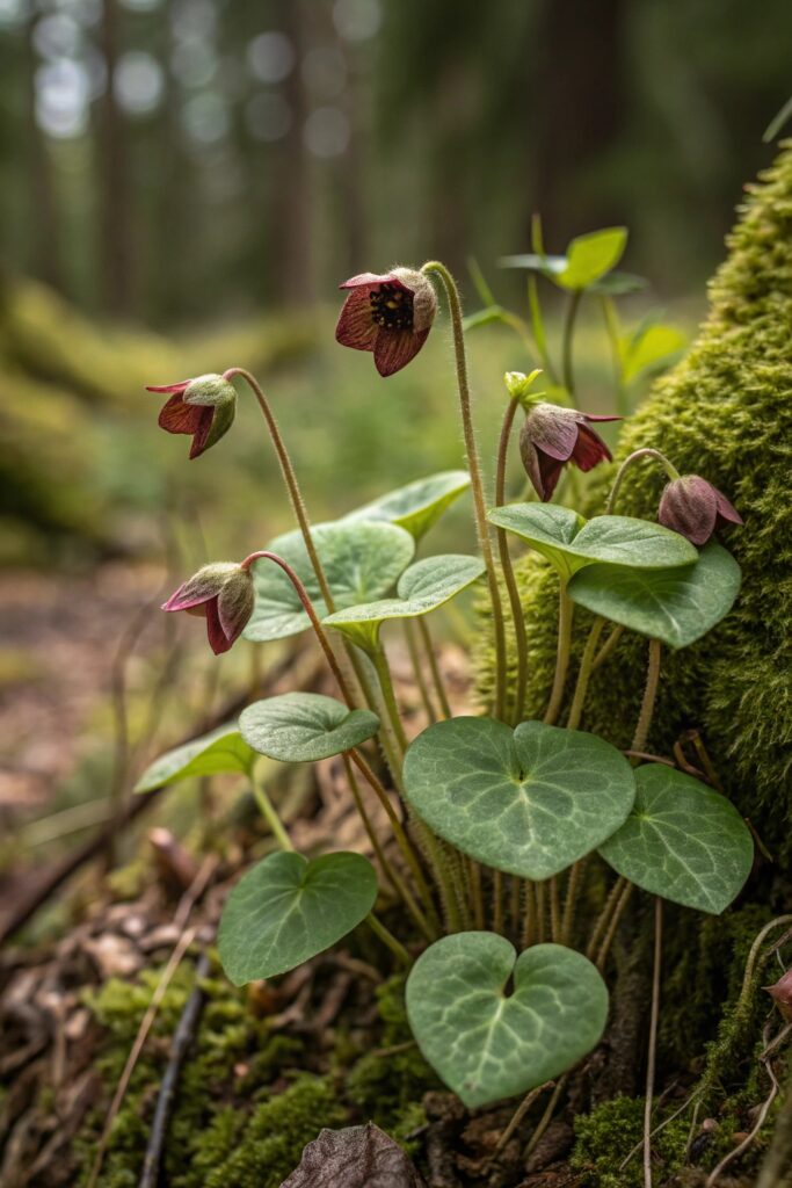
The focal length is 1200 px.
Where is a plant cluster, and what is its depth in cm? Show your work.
Position in the image: (494, 765)
Opposite edges: (441, 266), (482, 1103)
Size in pixels = √((482 − 441)² + (1103 − 266)²) = 838 px
Physical size ≈ 18.1 cm
Depth = focal length × physical size ÷ size in pixels = 1200 × 18.1 ÷ 838 = 25.9 cm
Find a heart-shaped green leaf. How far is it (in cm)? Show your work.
Position in the image: (517, 791)
Opposite edges: (404, 773), (630, 808)
Size in pixels = √((630 − 404)² + (808 − 773)²) = 229 px
Physical size ≈ 4.5 cm
Depth = focal length × physical size ÷ size in pixels = 1200 × 4.5 ÷ 229 = 23.6 cm
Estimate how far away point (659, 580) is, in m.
0.247
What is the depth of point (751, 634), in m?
0.280
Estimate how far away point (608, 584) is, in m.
0.249
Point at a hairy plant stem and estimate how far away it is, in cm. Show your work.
Position in the image: (474, 475)
Opposite edges: (438, 260), (502, 716)
Size in pixels = √((502 − 438)² + (716 − 260)²) = 460 px
Physical size ≈ 10.4 cm
Depth = focal length × physical size ÷ size in pixels = 1200 × 10.4 ÷ 460 = 27.1 cm
